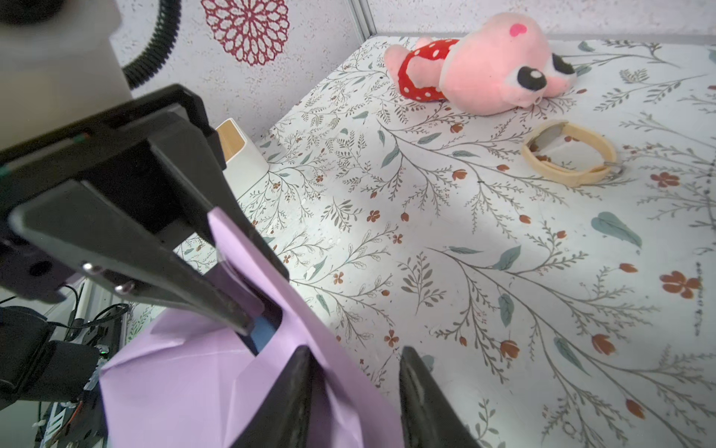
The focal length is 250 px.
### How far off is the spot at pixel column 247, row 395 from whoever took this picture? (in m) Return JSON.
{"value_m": 0.094}

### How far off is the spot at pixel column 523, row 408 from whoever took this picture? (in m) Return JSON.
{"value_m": 0.160}

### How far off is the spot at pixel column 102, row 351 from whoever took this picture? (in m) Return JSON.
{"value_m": 0.371}

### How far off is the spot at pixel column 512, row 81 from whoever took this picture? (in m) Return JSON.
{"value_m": 0.238}

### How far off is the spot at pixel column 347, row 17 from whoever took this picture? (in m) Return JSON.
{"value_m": 0.626}

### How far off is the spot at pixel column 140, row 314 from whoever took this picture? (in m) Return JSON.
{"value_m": 0.397}

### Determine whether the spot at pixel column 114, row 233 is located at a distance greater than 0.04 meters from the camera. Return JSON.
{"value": true}

